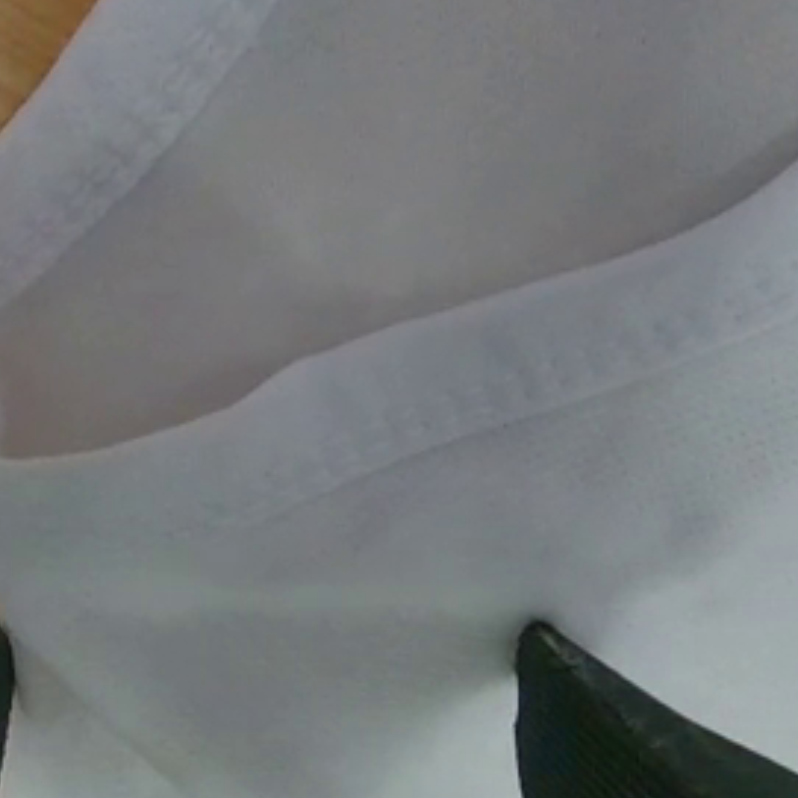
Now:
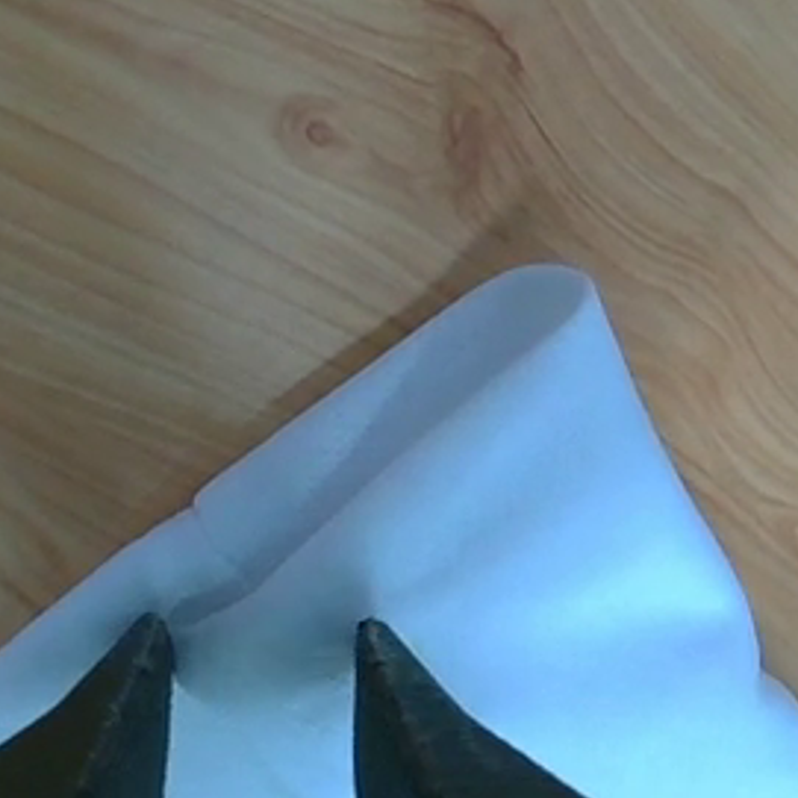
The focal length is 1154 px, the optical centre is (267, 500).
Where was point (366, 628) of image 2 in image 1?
on the gripper
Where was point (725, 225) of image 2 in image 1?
out of view
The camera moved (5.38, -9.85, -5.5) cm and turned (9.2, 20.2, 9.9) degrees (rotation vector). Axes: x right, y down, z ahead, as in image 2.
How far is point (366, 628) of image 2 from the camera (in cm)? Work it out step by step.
Match in image 1: it moves with the camera, so can't triangulate
Estimated depth ≈ 14.6 cm
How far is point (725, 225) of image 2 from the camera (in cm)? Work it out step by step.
Match in image 1: out of view, so can't triangulate
Estimated depth ≈ 15.4 cm
